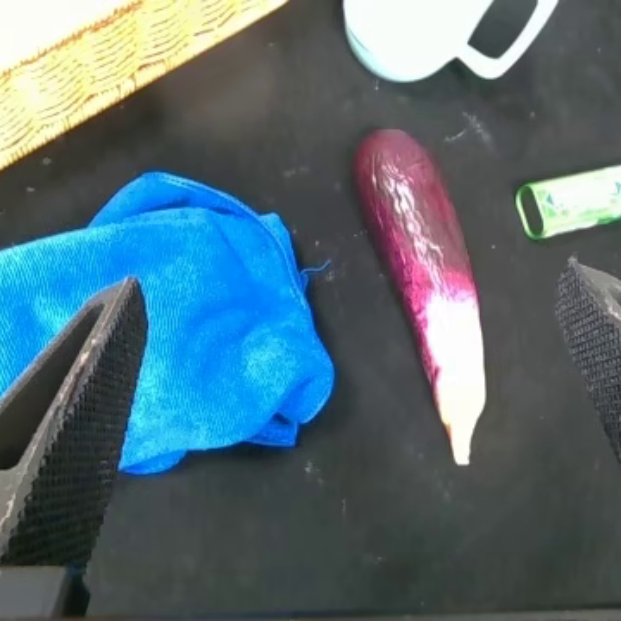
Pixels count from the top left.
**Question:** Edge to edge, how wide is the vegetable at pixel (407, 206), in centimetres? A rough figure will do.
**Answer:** 4

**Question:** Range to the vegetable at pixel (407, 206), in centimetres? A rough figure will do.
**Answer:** 27

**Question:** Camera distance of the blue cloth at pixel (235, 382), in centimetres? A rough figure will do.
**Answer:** 23

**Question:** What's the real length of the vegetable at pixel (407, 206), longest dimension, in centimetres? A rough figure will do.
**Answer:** 15

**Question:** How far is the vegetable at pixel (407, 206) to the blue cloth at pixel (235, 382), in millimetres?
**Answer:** 121

